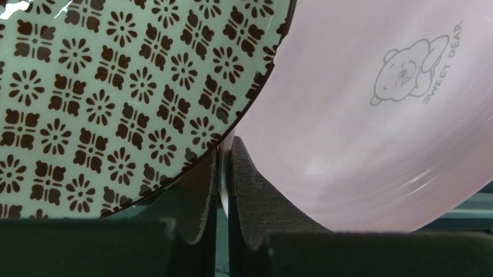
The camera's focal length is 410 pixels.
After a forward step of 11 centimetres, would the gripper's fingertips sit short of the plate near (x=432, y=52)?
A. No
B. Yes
A.
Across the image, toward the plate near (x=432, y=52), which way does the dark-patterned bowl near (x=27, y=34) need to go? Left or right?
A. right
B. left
A.
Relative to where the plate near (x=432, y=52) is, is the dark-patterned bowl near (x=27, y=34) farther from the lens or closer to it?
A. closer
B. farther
A.
